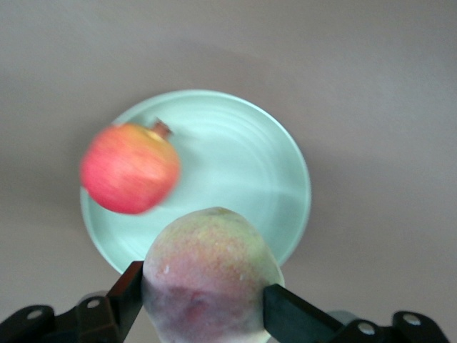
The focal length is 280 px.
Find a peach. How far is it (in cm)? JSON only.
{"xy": [210, 264], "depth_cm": 11.8}
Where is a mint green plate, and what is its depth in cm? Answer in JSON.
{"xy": [245, 166], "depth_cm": 28.8}
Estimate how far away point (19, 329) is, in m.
0.096
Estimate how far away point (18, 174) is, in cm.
27.2
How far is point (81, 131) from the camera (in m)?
0.267
